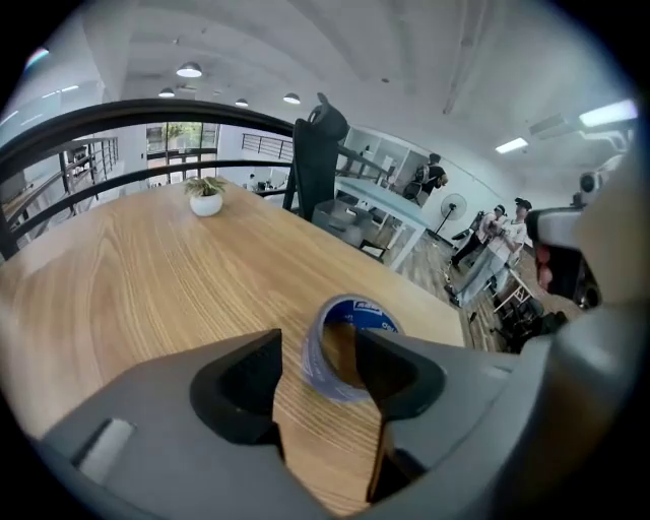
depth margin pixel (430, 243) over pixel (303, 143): 307.7 centimetres
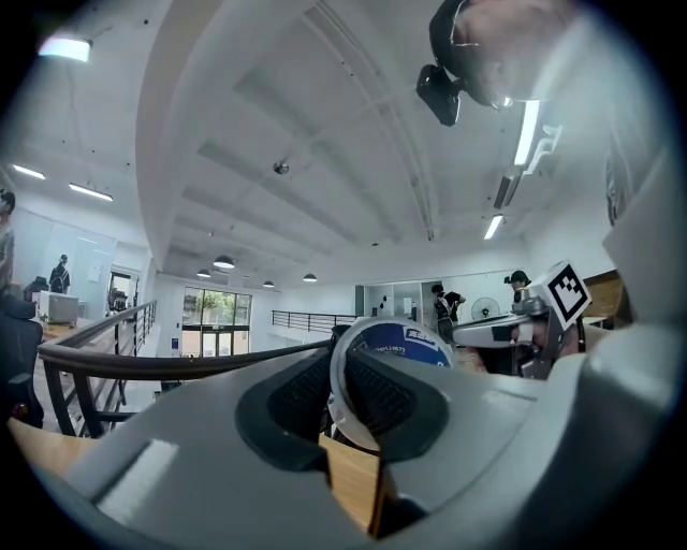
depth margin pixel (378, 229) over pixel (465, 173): 282.7 centimetres
